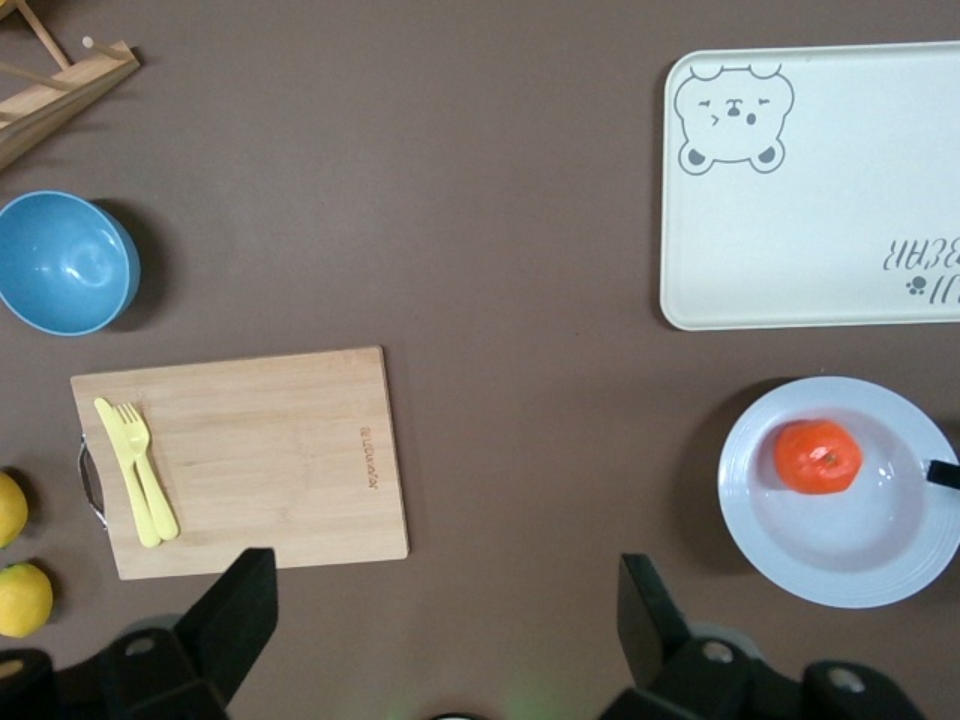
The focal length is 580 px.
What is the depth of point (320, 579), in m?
0.665
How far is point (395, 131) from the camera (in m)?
0.569
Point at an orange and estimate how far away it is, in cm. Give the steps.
Pixel: (818, 458)
Edges: (818, 420), (818, 494)
Size in the image = 494 - 420 = 74 px
True size ≈ 7.9 cm
Depth = focal length * true size / size in the image = 580 * 7.9 / 74 = 61.9 cm
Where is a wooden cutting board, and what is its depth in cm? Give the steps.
Pixel: (272, 449)
Edges: (101, 479), (394, 452)
Size in the image = sqrt((394 - 101)^2 + (479 - 452)^2) = 294 px
True size ≈ 32.4 cm
Depth = focal length * true size / size in the image = 580 * 32.4 / 294 = 63.9 cm
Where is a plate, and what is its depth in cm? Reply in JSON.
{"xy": [864, 546], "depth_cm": 65.1}
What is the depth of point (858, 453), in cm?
58.5
